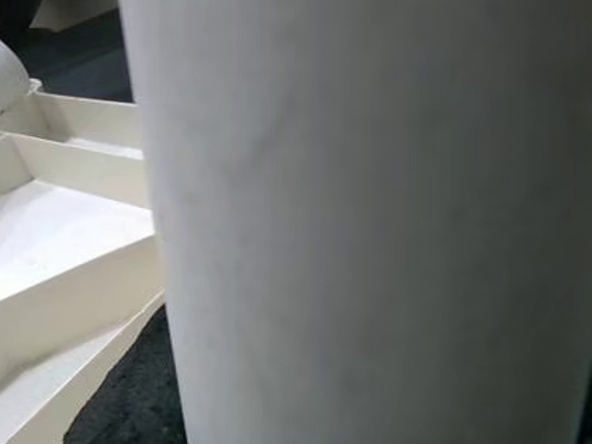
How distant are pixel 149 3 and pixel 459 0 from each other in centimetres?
2.7

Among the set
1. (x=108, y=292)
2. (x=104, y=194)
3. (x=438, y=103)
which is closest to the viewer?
(x=438, y=103)

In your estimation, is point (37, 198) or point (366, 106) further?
point (37, 198)

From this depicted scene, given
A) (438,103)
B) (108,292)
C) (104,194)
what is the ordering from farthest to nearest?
1. (104,194)
2. (108,292)
3. (438,103)

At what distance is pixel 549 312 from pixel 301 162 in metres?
0.028

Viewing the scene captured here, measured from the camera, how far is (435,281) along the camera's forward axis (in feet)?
0.166

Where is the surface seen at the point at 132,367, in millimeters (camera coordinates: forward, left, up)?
(67, 19, -17)

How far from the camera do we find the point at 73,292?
0.230 meters

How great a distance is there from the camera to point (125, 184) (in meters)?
0.313

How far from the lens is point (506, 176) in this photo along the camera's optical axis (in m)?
0.048

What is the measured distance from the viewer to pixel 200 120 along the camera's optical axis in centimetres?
5.2

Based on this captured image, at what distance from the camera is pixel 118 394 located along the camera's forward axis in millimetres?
63

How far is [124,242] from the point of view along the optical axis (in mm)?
287

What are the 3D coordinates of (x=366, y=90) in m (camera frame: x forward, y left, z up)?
(0.046, -0.006, 0.010)

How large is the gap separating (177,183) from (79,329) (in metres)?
0.200

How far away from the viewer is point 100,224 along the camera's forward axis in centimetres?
30.6

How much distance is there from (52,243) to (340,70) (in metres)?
0.288

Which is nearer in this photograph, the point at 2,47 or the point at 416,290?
the point at 416,290

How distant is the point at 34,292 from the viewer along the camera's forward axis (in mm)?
224

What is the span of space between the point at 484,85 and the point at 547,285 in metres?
0.020

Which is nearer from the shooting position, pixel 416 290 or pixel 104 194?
pixel 416 290

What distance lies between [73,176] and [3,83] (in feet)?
0.288

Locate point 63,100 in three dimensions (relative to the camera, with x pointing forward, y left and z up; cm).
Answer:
(37.5, 15.0, 7.9)
